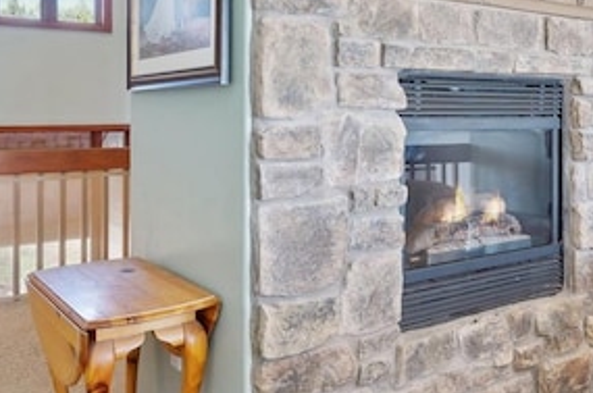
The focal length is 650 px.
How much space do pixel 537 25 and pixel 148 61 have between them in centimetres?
142

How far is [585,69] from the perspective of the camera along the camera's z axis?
97.5 inches

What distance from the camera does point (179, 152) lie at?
2.22 metres

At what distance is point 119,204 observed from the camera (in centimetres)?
519

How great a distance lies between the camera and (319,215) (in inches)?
74.2

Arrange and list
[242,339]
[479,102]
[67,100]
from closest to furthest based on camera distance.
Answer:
[242,339] < [479,102] < [67,100]

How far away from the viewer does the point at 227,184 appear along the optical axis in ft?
6.27

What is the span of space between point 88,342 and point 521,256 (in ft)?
5.00

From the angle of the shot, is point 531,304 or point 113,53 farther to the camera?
point 113,53

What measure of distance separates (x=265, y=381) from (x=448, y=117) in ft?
3.32

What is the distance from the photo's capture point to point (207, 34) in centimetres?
190

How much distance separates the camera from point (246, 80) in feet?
5.82

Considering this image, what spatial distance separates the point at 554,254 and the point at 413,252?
0.73 metres

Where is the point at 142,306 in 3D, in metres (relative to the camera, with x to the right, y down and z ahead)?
(-0.42, 0.29, 1.93)

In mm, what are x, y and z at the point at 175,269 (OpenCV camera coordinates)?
(-390, 230, 2276)

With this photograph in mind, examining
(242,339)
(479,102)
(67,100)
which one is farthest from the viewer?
(67,100)

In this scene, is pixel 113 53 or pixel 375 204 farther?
pixel 113 53

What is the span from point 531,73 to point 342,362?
1234 millimetres

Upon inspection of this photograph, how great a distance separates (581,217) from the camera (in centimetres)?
255

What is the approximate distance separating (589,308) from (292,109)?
1.61 meters

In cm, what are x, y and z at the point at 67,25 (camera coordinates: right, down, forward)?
(-195, -148, 569)

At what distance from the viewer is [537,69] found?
91.6 inches
